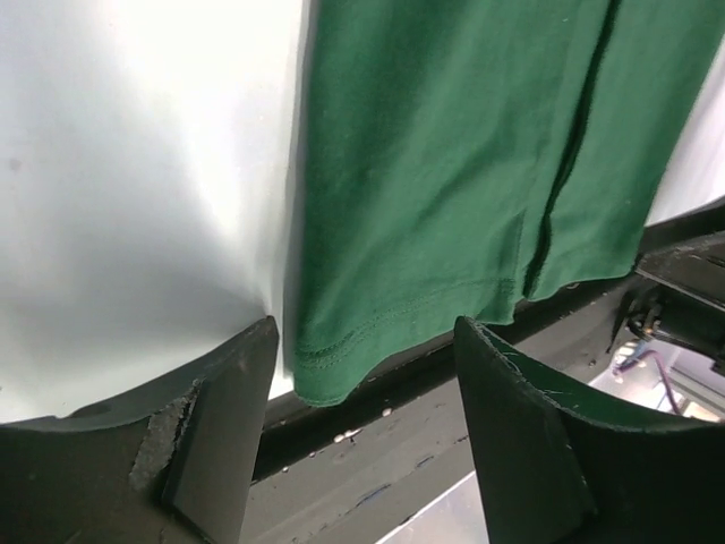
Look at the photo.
(1) Quick one: pixel x=100, y=82 nearer the lens than pixel x=235, y=269?
Solution: yes
(2) Looking at this photo, would you say pixel x=187, y=227 is nearer to the camera than pixel x=86, y=475?
Solution: no
(3) What distance separates pixel x=100, y=82 from pixel x=86, y=475?
Solution: roughly 0.078 m
